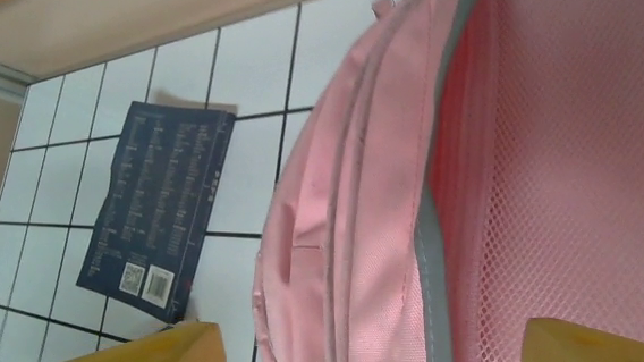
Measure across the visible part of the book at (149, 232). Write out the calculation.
Real size ≈ 18.0 cm
Edges: (129, 303), (186, 109)
Size in pixels = sqrt((186 - 129)^2 + (303 - 109)^2) = 202 px
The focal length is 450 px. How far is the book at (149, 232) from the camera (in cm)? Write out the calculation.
Depth = focal length * real size / size in pixels = 450 * 18.0 / 202 = 40.1 cm
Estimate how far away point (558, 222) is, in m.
0.129
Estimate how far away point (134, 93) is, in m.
0.487
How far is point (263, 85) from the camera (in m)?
0.381
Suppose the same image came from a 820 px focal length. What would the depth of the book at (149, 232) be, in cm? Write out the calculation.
Depth = focal length * real size / size in pixels = 820 * 18.0 / 202 = 73.1 cm
